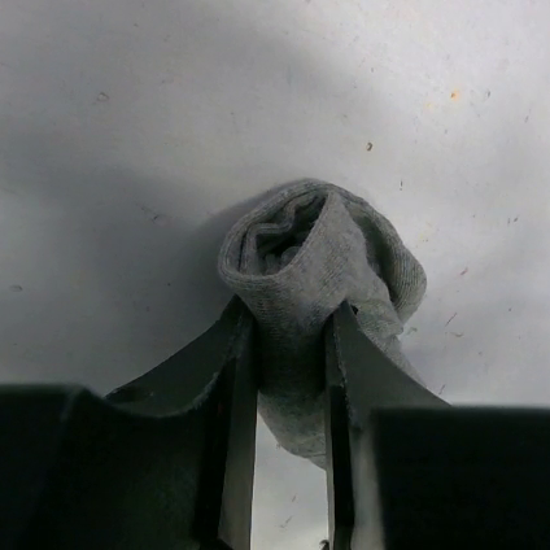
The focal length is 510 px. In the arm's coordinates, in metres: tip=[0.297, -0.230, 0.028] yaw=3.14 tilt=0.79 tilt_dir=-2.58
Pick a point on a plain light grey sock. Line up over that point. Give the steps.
Plain light grey sock: at (319, 266)
Where the gripper would land: (258, 274)
Error right in the picture ~ -0.002 m
Error up in the picture ~ 0.019 m
Picture right, in the arm's axes = (cos(yaw), sin(yaw)) = (cos(3.14), sin(3.14)) = (-1.000, 0.002)
Picture up, in the arm's axes = (-sin(yaw), cos(yaw)) = (-0.002, -1.000)
Move = error right * picture right + error up * picture up = -0.002 * (-1.000, 0.002) + 0.019 * (-0.002, -1.000) = (0.002, -0.019) m
Target = tip + move = (0.297, -0.230) + (0.002, -0.019) = (0.299, -0.249) m
Length of the move = sqrt(0.002**2 + (-0.019)**2) = 0.019 m
Already lined up (within 0.02 m)? 0.019 < 0.02, so yes
